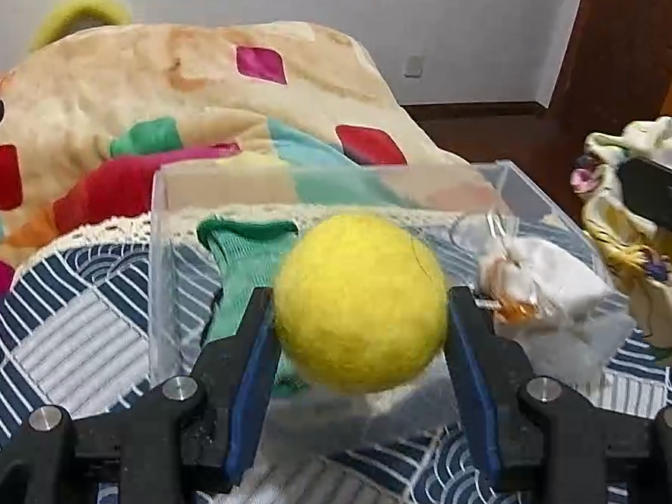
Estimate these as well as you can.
**Question:** Does the yellow ball at (361, 290) come in narrower than 10 centimetres? True or false?
**Answer:** true

**Question:** To place the yellow ball at (361, 290) at the green knitted sock at (247, 252), which direction across the image would it travel, left or right?
**Answer:** left

**Question:** camera-relative depth of the yellow ball at (361, 290) versus the green knitted sock at (247, 252): closer or farther?
**Answer:** closer

